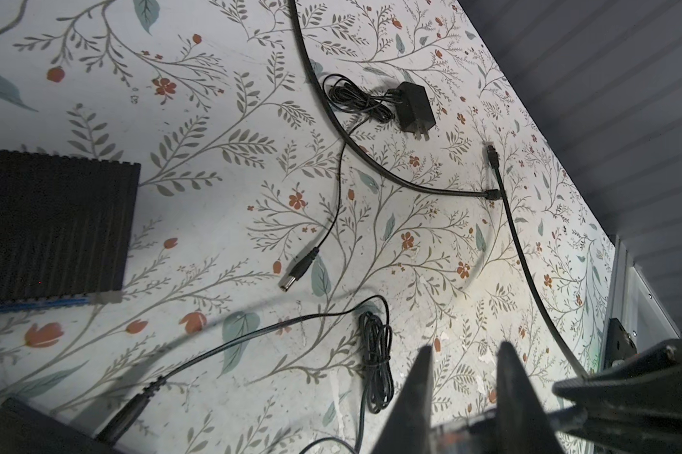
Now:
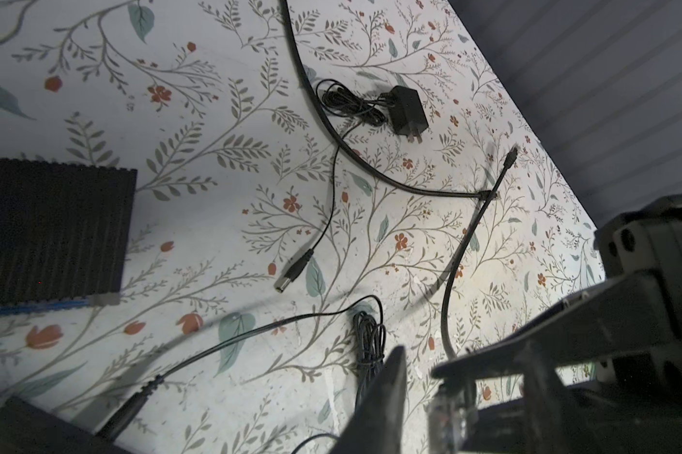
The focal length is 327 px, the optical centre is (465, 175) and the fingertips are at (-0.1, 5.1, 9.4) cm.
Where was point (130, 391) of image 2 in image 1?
[132, 392]
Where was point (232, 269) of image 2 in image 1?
[237, 266]
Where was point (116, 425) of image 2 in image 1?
[117, 427]
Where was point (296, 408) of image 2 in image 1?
[301, 410]
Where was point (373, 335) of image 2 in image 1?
[379, 336]
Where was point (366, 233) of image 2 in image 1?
[372, 231]
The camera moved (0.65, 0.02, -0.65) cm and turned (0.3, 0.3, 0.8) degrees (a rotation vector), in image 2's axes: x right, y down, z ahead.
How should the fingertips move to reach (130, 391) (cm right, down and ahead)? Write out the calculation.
In image 1: (132, 392)
Lens distortion: small
Corrected for the turn = (132, 392) rotated by (-0.3, -0.3, -0.8) degrees = (130, 400)
Parallax in y = 400 − 391 = 9 px, too small to triangulate
Depth by eye ≈ 17.2 cm
Right of the camera ≈ -17.7 cm
Down from the camera ≈ 10.6 cm
Offset = (right, down, depth) − fingertips = (-17.7, 10.6, 17.2) − (-0.1, 5.1, 9.4) = (-17.6, 5.5, 7.8) cm
Between the fingers? no
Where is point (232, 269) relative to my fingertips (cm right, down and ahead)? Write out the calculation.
In image 1: (237, 266)
Lens distortion: small
Corrected for the turn = (237, 266) rotated by (-0.3, -0.3, -0.8) degrees = (235, 271)
Parallax in x = 235 − 232 = 3 px, too small to triangulate
Depth by eye ≈ 22.3 cm
Right of the camera ≈ -15.9 cm
Down from the camera ≈ 6.0 cm
Offset = (right, down, depth) − fingertips = (-15.9, 6.0, 22.3) − (-0.1, 5.1, 9.4) = (-15.8, 0.9, 12.9) cm
Between the fingers? no
